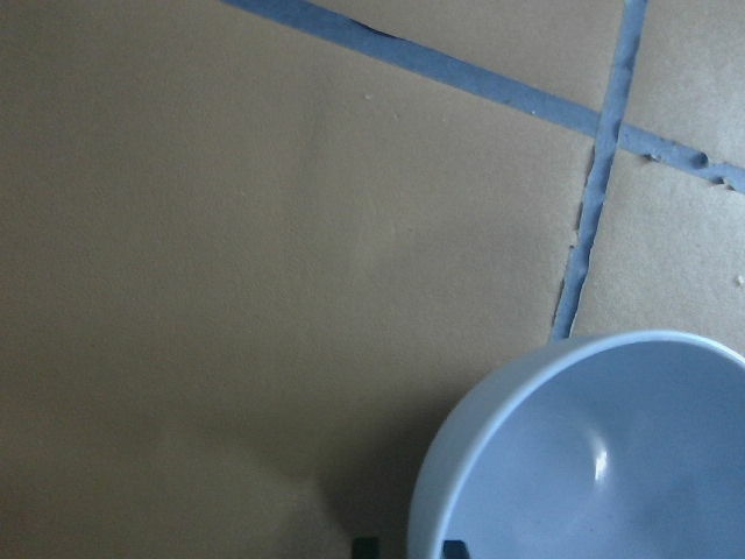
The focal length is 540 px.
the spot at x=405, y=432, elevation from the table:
0.0 inches.
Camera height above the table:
7.0 inches.
